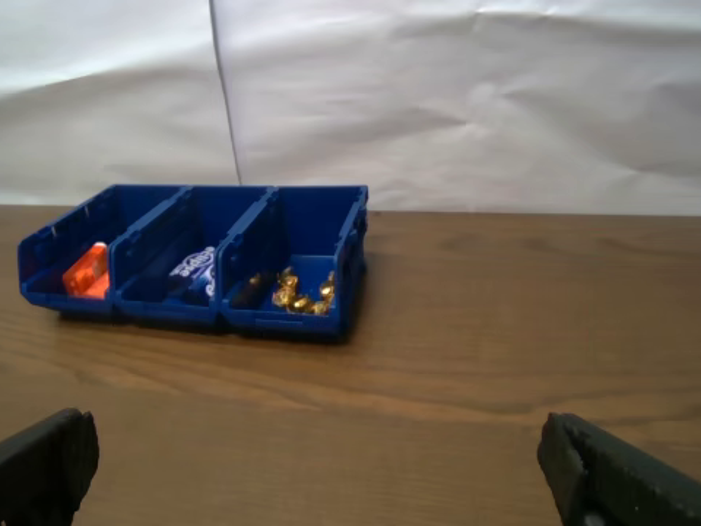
I'd like the distance from the camera to the point at x=387, y=347.
A) 0.83 meters B) 0.38 meters
Answer:
B
Which object has the greater depth, the point at x=692, y=420 or the point at x=653, y=306?
A) the point at x=692, y=420 B) the point at x=653, y=306
Answer:
B
Which one is deeper in the image, the point at x=666, y=212 or the point at x=354, y=314?
A) the point at x=354, y=314 B) the point at x=666, y=212
Answer:
B
How far back from the lens is the point at x=488, y=279?
A) 0.91 meters B) 0.47 meters
Answer:
B
How far does the point at x=253, y=70 lie from the point of view of this shot?
A) 0.25 meters B) 0.37 meters C) 0.55 meters D) 0.81 meters
Answer:
C
